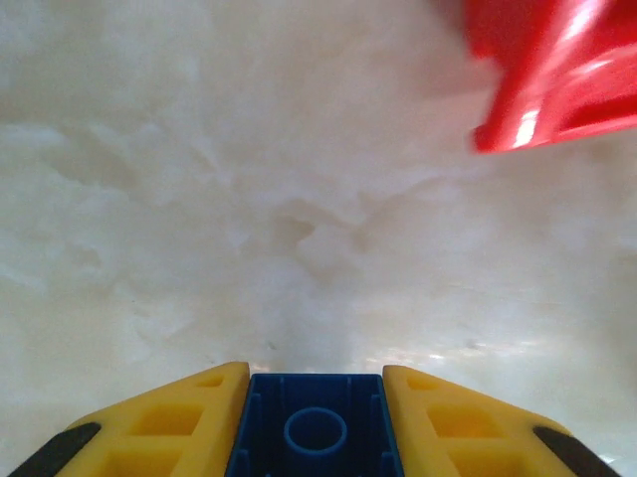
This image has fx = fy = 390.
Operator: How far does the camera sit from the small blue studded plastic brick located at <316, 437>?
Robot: It's about 8.1 cm away.
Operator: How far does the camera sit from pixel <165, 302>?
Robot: It's about 12.8 cm away.
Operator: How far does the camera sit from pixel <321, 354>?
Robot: It's about 13.1 cm away.
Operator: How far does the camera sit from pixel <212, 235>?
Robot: It's about 12.3 cm away.
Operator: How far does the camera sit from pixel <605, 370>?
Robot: It's about 13.2 cm away.
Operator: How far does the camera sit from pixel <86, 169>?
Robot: It's about 11.8 cm away.
